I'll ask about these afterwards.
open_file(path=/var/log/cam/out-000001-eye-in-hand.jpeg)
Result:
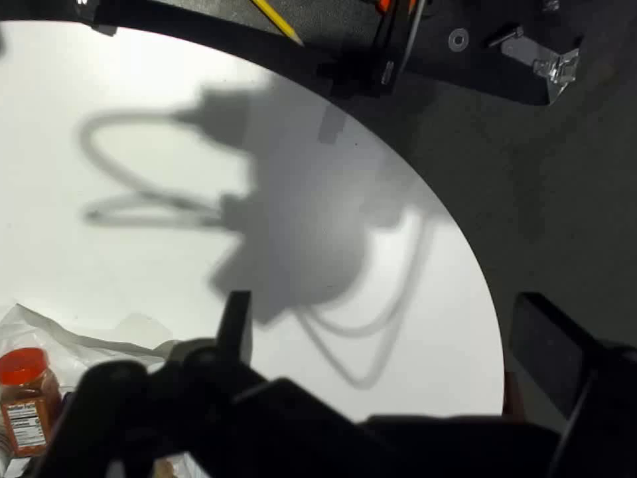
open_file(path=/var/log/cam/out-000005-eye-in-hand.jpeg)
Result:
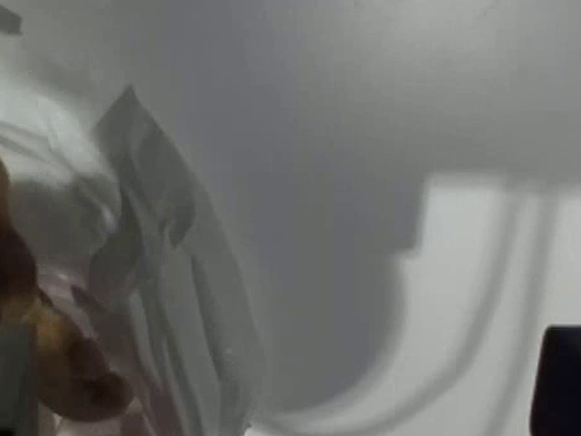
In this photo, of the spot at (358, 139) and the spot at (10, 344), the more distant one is the spot at (358, 139).
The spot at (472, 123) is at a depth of 44 centimeters.
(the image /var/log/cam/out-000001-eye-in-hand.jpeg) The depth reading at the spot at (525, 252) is 154 centimeters.
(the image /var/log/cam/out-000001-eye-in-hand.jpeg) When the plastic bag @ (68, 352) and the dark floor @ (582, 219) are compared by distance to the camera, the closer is the plastic bag.
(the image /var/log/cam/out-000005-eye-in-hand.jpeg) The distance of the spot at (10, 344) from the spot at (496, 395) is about 40 centimeters.
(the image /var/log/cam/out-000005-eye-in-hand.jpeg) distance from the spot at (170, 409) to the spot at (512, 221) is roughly 18 centimeters
